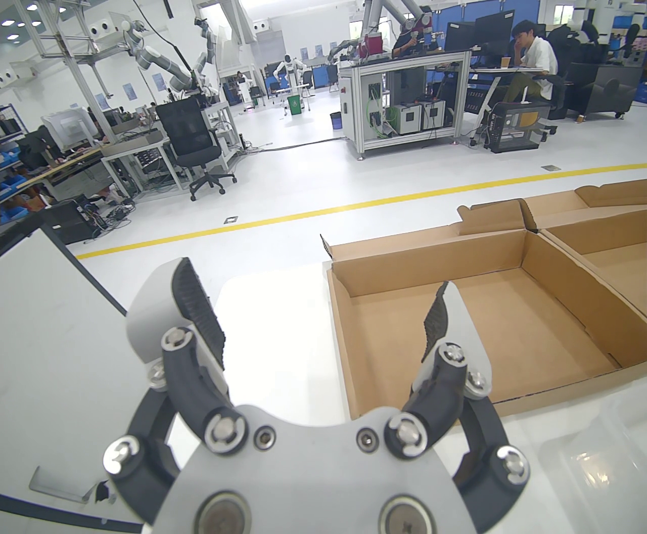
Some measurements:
Quick one: depth of the surface at (566, 144)? I need it in metres. A rough figure will do. Reply in plain English. Answer: Along the camera's viewing axis, the surface at (566, 144) is 2.3 m out.
For this image, determine the depth of the surface at (553, 149). I need it in metres. A rough figure will do. Reply in plain English. Answer: The camera depth at the surface at (553, 149) is 2.2 m.
Depth estimate for the surface at (381, 53), please. I need it in metres. A rough figure will do. Reply in plain English. Answer: The distance between the lens and the surface at (381, 53) is 2.5 m.
How far do you reckon the surface at (381, 53) is from the surface at (566, 144)? I need it in metres. A rough figure will do. Reply in plain English. Answer: The actual distance between the surface at (381, 53) and the surface at (566, 144) is close to 2.2 m.
Depth reading at the surface at (338, 330)? I need it in metres. A rough figure will do. Reply in plain English. Answer: Relative to the camera, the surface at (338, 330) sits at a depth of 0.3 m.
What's the depth of the surface at (505, 158) in this frame? I need it in metres. A rough figure will do. Reply in plain English. Answer: Along the camera's viewing axis, the surface at (505, 158) is 2.3 m out.
Give the depth of the surface at (219, 224) relative to the camera. I need it in metres. A rough figure will do. Reply in plain English. Answer: From the viewpoint of this photo, the surface at (219, 224) is 2.2 m away.
Can you estimate how far the surface at (505, 158) is from the surface at (553, 149)? I need it in metres. A rough figure will do. Reply in plain English. Answer: The surface at (505, 158) lies at a distance from the surface at (553, 149) of about 0.6 m.
